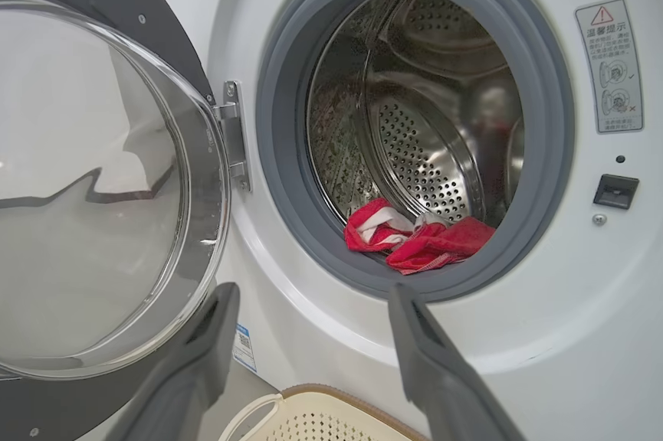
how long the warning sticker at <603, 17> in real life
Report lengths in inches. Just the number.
3.2
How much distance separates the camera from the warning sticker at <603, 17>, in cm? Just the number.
22.8
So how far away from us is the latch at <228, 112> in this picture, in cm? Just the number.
47.8
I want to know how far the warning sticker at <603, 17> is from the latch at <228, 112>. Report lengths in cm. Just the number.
38.0
